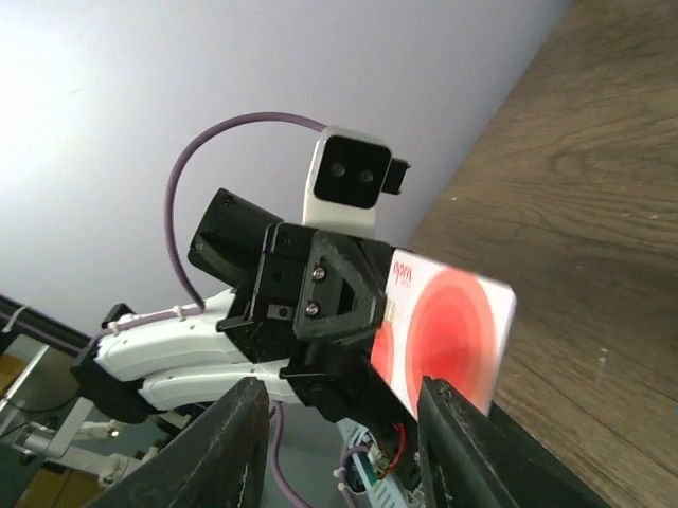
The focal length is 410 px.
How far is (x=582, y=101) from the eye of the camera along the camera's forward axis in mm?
530

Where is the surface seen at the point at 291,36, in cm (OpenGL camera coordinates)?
(-7.3, 35.4, -66.7)

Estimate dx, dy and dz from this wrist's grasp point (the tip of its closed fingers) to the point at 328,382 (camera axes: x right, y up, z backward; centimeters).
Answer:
(-1.0, -9.5, -32.0)

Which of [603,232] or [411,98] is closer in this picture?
[603,232]

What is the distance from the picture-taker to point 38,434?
72.7 centimetres

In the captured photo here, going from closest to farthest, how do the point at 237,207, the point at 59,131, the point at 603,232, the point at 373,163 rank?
the point at 373,163, the point at 237,207, the point at 603,232, the point at 59,131

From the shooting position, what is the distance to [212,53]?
2.109 feet

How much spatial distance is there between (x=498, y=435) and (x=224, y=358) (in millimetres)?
401

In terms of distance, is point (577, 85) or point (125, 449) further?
point (125, 449)

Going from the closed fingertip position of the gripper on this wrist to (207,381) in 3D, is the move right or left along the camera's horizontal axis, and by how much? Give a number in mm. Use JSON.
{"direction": "left", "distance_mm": 147}

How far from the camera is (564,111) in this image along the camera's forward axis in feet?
1.802

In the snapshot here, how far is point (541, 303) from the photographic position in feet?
1.335

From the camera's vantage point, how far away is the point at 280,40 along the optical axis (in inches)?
26.15

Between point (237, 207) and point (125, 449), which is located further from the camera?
point (125, 449)

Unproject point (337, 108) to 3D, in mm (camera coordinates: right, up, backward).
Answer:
(1, 250, -709)

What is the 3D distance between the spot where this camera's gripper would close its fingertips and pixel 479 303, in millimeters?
52

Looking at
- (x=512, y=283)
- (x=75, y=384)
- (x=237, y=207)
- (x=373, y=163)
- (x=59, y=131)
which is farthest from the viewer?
(x=75, y=384)

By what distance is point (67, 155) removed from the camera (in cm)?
62.6

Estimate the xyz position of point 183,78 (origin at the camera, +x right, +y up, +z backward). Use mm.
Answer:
(-239, 274, -641)

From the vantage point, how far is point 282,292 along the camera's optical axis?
26.0 cm

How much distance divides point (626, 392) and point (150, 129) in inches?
26.76

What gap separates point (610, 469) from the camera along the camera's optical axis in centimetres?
28.1

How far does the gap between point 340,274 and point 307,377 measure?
0.211 metres

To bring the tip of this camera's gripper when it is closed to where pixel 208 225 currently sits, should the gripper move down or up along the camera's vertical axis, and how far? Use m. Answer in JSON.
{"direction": "up", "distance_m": 0.056}

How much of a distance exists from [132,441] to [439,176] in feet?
3.831

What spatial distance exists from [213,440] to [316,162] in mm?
200

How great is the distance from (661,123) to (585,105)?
128mm
